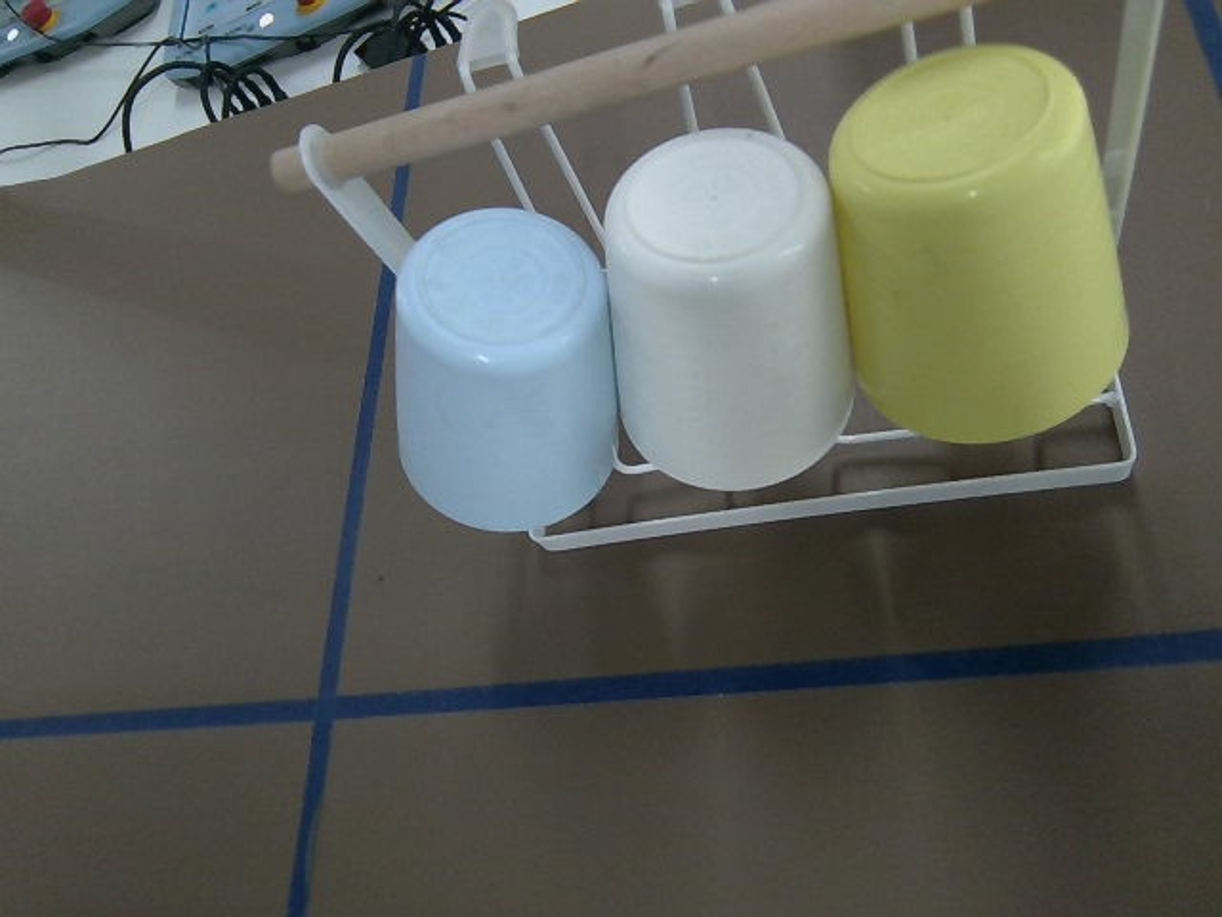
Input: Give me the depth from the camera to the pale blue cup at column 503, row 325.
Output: 9.0 inches.
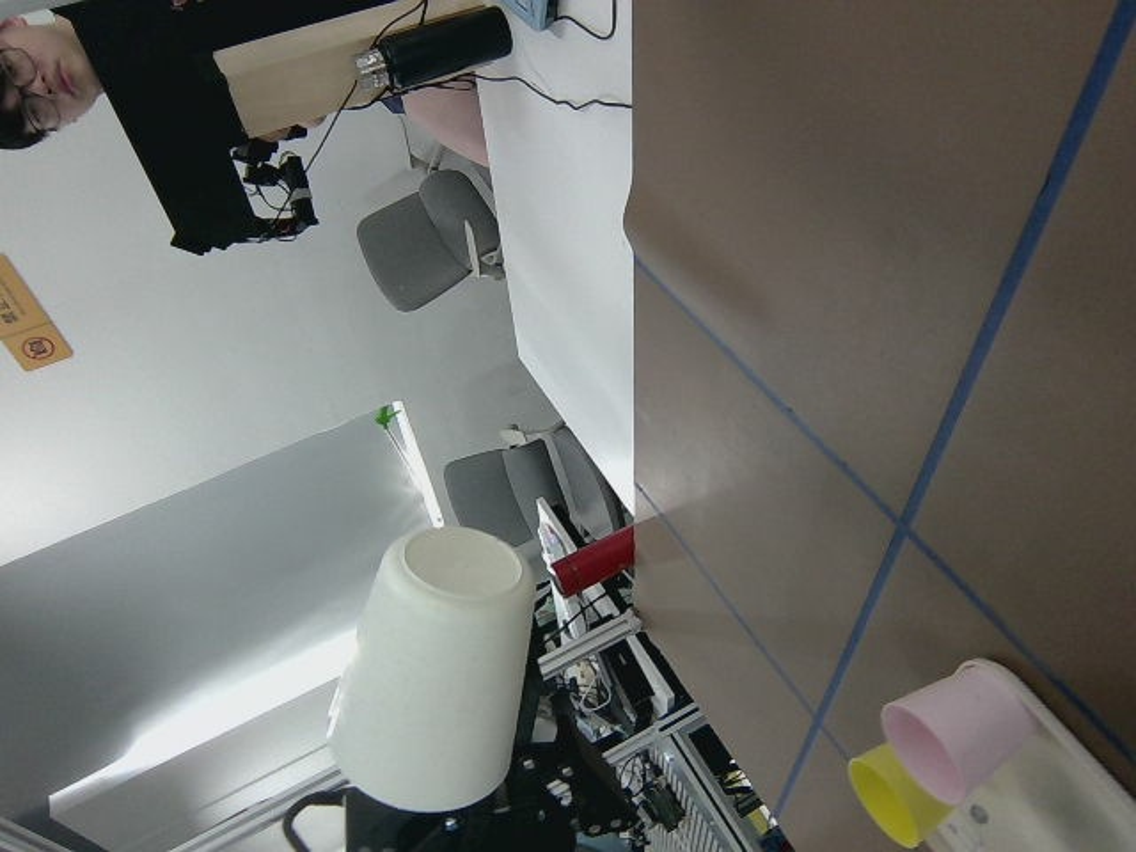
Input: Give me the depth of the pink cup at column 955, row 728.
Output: 21.8 inches.
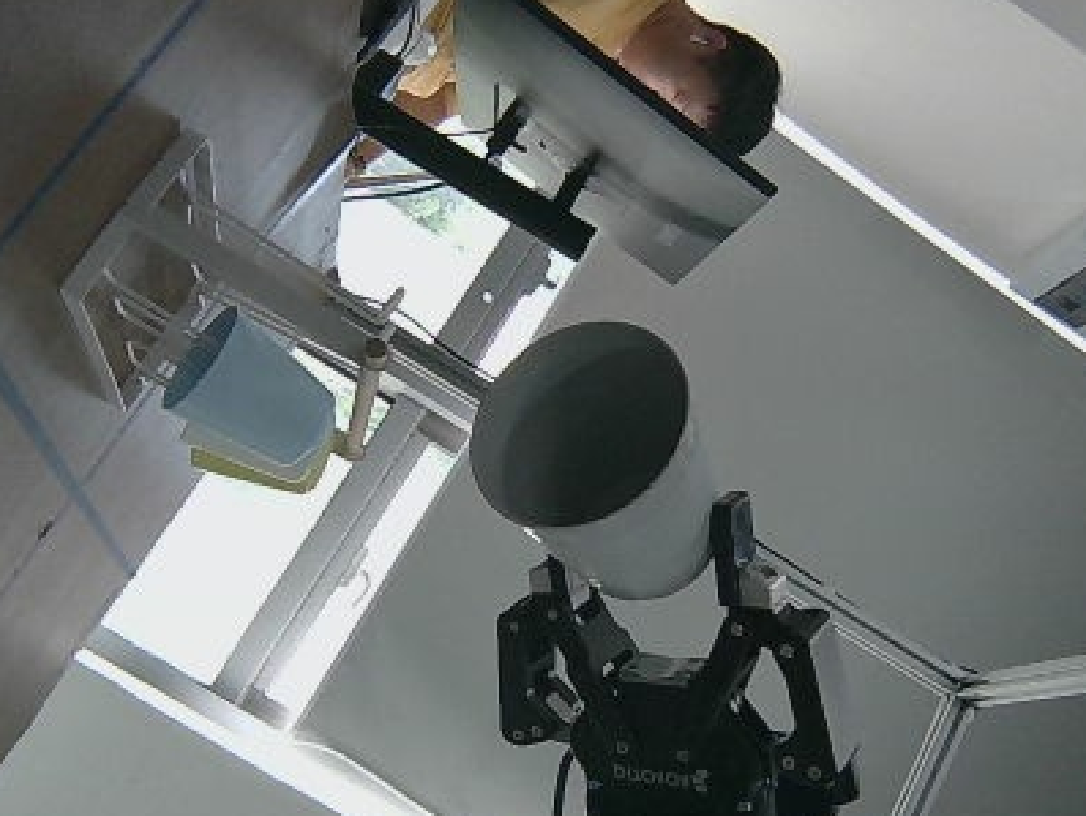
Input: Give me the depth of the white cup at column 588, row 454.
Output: 18.7 inches.
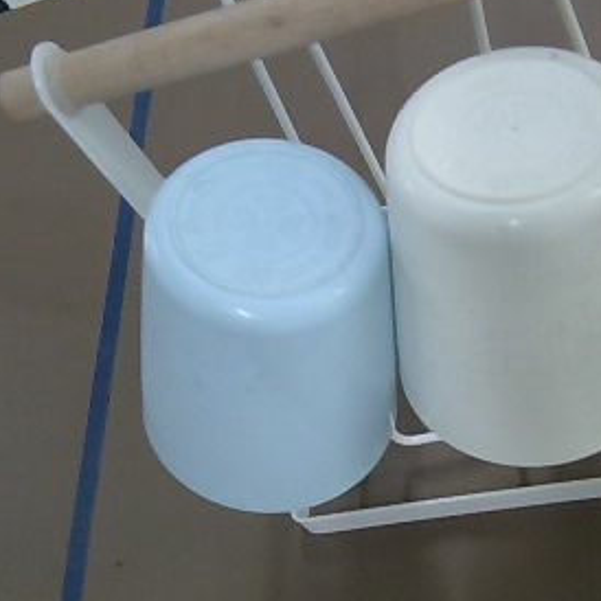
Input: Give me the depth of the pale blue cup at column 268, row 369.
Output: 9.2 inches.
